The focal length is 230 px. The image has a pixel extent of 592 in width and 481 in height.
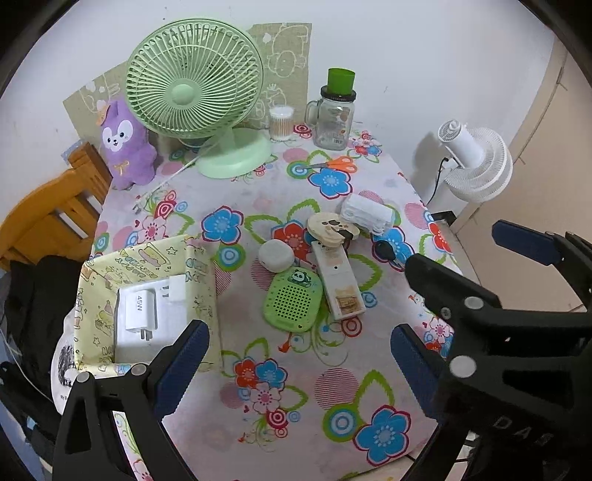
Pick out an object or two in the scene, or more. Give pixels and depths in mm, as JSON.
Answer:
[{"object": "box", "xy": [200, 274], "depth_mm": 247}, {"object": "charger", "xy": [143, 309], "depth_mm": 261}]

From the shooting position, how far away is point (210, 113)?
10.24 inches

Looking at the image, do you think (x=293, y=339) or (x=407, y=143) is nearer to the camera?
(x=293, y=339)

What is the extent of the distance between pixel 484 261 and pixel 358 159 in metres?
1.193

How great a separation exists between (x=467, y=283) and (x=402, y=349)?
0.047 metres

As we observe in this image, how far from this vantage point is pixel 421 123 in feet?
1.926

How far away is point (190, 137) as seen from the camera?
316mm

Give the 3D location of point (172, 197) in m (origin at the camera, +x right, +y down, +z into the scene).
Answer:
(-0.256, -0.125, 0.401)

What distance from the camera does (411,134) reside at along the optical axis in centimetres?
62.9

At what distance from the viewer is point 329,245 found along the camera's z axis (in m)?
0.319

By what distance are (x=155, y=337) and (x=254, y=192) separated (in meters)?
0.298

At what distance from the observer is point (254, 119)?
484mm

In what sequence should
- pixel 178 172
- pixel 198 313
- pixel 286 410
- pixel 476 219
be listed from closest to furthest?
pixel 198 313
pixel 286 410
pixel 178 172
pixel 476 219

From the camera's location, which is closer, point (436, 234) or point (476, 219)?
point (436, 234)

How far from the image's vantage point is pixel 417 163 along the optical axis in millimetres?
767

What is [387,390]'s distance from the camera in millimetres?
253

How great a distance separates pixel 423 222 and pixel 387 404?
1.054 feet

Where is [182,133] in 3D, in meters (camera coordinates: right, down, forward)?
(-0.186, -0.200, 0.290)
